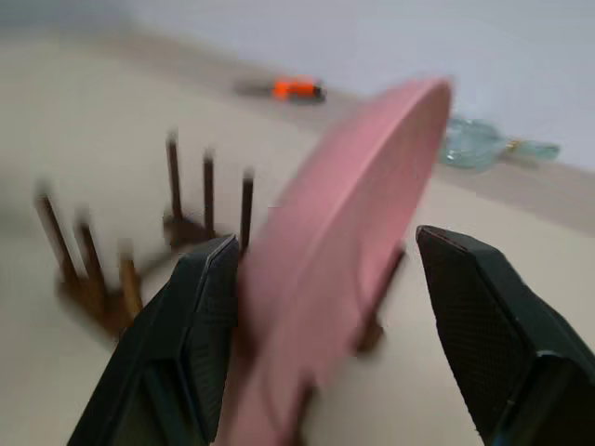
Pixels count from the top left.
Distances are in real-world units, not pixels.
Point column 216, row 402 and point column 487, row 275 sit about 5.8 cm from each other.
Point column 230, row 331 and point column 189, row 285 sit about 1.8 cm from each other.
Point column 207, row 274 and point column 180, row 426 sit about 2.7 cm from each other.
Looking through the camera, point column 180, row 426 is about 6.4 cm away.
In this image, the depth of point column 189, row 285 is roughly 7.0 cm.
